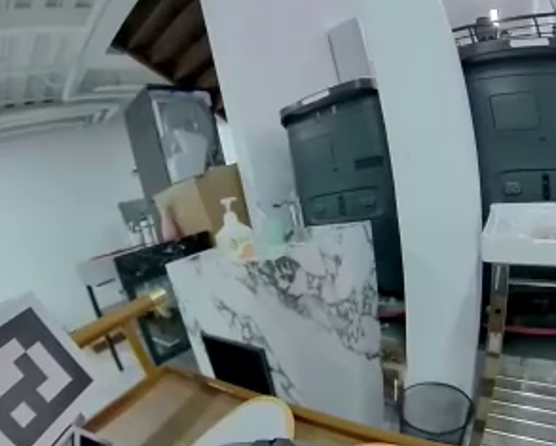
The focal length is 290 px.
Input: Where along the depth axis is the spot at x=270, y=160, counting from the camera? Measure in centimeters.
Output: 152.4
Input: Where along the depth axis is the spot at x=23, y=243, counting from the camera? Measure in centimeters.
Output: 255.1
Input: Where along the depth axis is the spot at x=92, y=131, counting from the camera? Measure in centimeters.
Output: 331.7
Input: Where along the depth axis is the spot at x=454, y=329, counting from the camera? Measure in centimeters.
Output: 71.5
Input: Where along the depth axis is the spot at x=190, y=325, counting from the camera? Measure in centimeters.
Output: 80.8
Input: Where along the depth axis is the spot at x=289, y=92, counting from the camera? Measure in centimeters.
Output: 171.9
